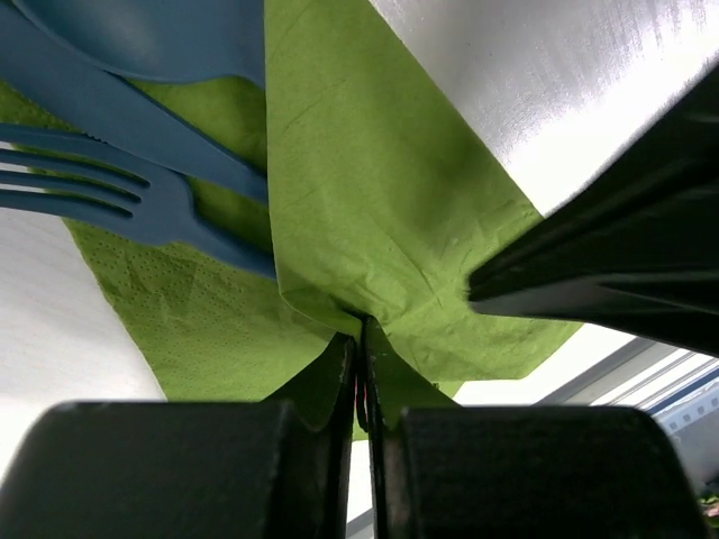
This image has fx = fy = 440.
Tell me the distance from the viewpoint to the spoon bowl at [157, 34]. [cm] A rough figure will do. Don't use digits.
eight centimetres
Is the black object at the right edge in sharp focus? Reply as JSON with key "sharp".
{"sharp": false}
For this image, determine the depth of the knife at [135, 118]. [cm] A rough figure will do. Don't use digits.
nine centimetres
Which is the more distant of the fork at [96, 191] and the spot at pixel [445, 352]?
the spot at pixel [445, 352]
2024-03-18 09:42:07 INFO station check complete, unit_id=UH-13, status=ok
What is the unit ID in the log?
The unit ID in the log is UH-13.
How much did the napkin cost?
I can't tell the napkin's price from a photo.
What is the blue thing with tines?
A fork
